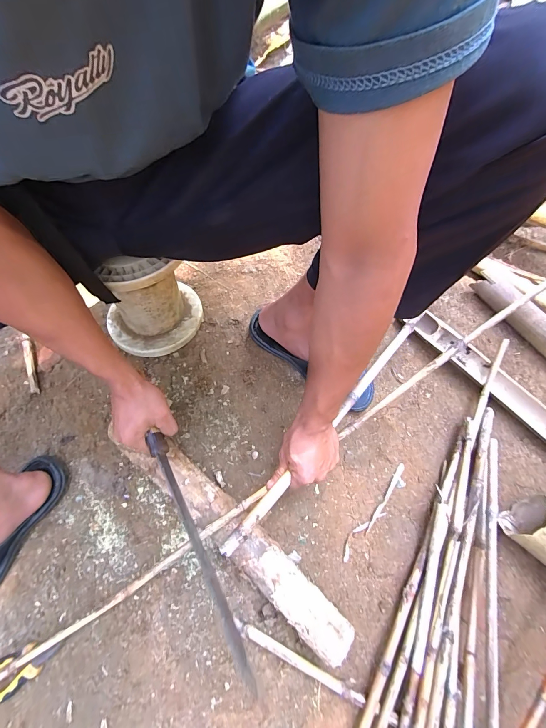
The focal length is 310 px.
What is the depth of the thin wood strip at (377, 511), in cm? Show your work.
Endpoints: (404, 470), (342, 557)
Real size: about 18.8 cm
Size in pixels = sqrt((404 - 342)^2 + (557 - 470)^2) = 107 px
Depth = focal length * real size / size in pixels = 310 * 18.8 / 107 = 54.5 cm
